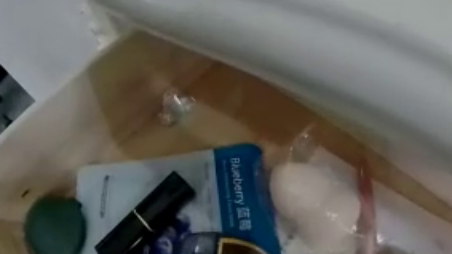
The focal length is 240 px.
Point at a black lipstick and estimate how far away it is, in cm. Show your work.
Location: (142, 216)
Endpoints: (132, 209), (159, 236)
Apparent size = √((159 − 132)² + (236 − 209)²) = 38 px
Real size ≈ 2.4 cm
Depth = focal length × real size ÷ apparent size = 240 × 2.4 ÷ 38 = 15.2 cm
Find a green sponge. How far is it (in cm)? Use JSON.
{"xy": [55, 227], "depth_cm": 15.2}
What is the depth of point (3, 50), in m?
0.441
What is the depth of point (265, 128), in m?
0.186
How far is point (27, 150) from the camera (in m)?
0.138
